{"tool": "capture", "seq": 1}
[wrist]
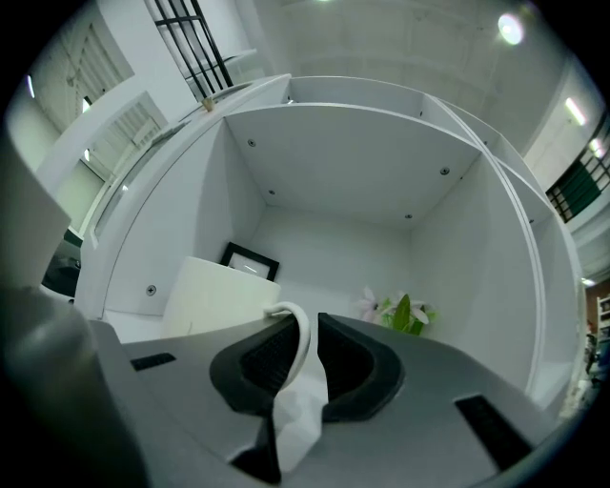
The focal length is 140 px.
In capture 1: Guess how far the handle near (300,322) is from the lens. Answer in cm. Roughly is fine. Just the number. 9
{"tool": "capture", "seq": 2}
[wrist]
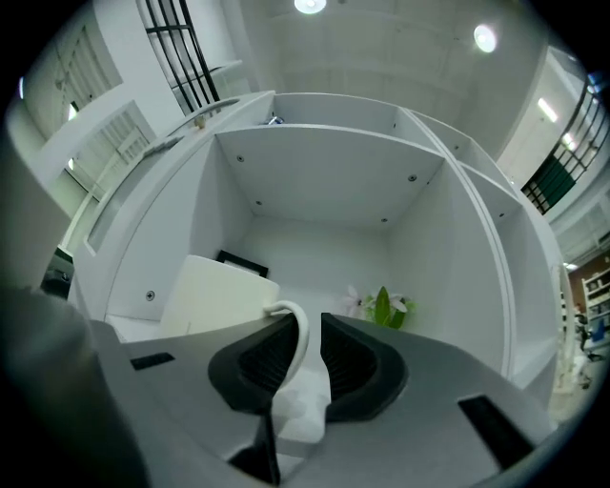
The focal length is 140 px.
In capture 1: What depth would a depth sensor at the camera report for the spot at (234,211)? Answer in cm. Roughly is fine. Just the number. 27
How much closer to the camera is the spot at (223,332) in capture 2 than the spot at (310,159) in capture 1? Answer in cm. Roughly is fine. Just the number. 15
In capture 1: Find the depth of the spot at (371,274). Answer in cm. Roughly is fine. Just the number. 28
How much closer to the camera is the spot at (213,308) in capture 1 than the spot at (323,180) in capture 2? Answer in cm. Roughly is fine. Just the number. 18
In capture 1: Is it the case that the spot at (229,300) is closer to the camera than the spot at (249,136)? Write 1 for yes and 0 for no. 1
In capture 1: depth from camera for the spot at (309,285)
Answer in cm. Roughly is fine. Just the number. 29
